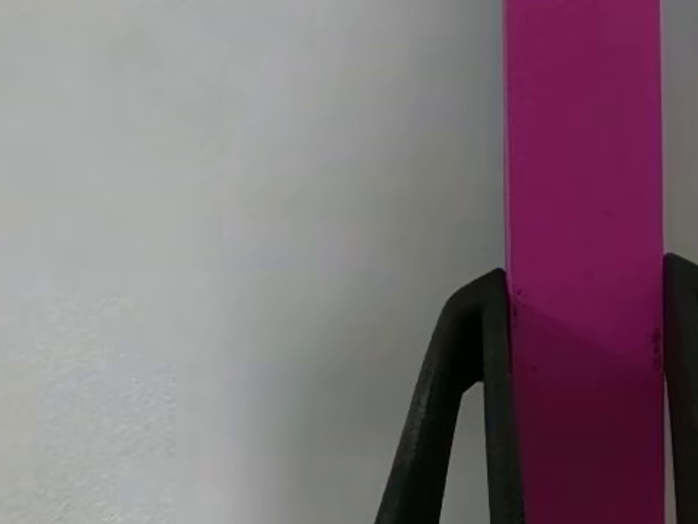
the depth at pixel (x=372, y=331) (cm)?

Its depth is about 13.8 centimeters.

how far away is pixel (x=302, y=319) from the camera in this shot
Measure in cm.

Approximately 13.9 centimeters.

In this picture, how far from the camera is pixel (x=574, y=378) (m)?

Roughly 0.117 meters from the viewpoint.

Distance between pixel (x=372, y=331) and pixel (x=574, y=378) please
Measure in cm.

I get 3.2 centimeters.

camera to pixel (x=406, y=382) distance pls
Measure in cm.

Estimated at 13.6 centimeters.

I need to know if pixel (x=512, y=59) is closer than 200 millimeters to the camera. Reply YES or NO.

YES.

